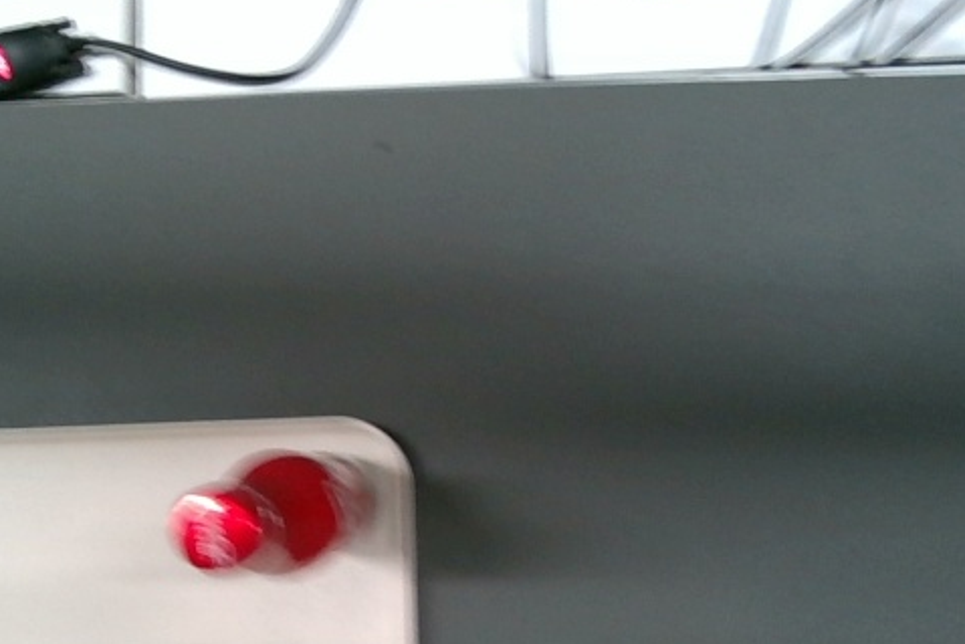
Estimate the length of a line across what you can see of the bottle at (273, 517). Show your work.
Physical size ≈ 5.0 cm
Edge pixels: (247, 466), (298, 566)
Size in the image = √((298 - 247)² + (566 - 466)²) = 112 px
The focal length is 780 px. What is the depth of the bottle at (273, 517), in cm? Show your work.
Distance = focal length · physical size / size in the image = 780 · 5.0 / 112 = 34.8 cm
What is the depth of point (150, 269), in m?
0.442
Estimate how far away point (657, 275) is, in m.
0.423
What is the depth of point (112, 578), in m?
0.434
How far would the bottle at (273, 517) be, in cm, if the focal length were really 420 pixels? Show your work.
Distance = focal length · physical size / size in the image = 420 · 5.0 / 112 = 18.8 cm
